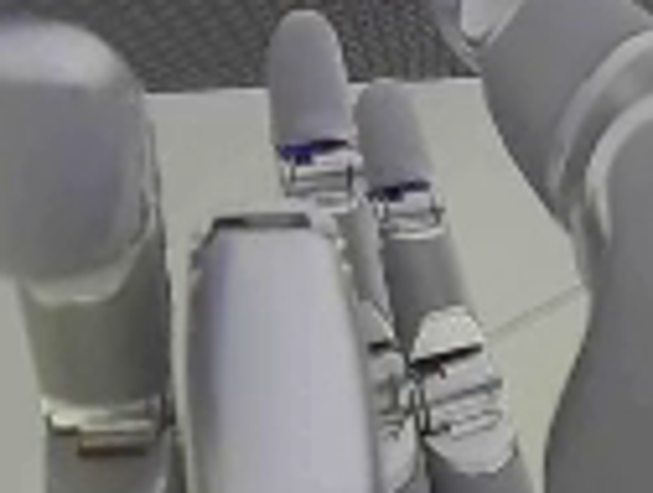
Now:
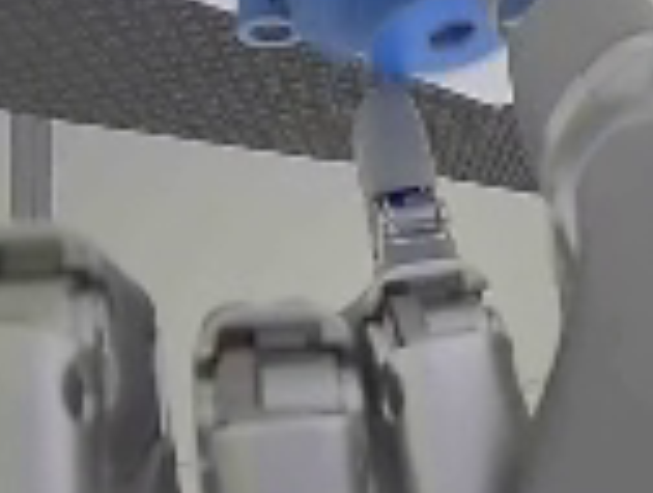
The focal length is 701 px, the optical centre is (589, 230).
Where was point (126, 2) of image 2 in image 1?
out of view
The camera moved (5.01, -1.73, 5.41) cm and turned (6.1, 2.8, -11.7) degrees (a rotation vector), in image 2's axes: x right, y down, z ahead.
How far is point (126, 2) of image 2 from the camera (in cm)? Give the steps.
Same point in image 1: out of view, so can't triangulate
Estimated depth ≈ 17.4 cm
